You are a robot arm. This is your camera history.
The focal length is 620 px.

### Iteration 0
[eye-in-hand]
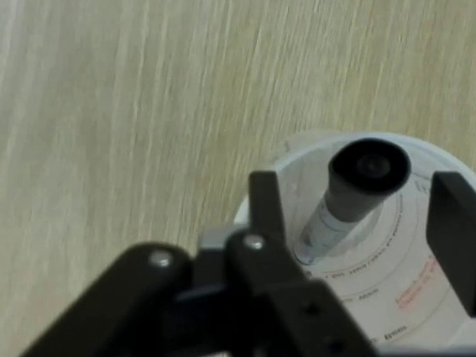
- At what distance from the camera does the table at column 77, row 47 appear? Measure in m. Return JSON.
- {"value_m": 0.287}
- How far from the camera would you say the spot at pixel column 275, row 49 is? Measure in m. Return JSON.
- {"value_m": 0.288}

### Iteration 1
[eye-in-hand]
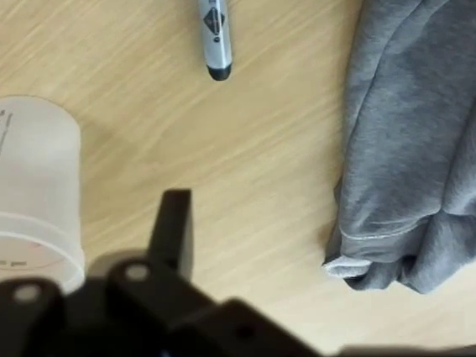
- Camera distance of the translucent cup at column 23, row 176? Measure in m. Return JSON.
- {"value_m": 0.339}
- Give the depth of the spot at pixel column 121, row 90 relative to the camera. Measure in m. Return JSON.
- {"value_m": 0.392}
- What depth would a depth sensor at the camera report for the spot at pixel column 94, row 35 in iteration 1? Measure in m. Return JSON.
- {"value_m": 0.355}
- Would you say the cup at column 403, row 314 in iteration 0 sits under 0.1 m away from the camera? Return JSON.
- {"value": false}
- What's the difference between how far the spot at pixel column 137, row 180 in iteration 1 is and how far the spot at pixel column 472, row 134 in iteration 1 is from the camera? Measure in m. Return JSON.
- {"value_m": 0.086}
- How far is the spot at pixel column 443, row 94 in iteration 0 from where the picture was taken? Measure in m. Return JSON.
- {"value_m": 0.295}
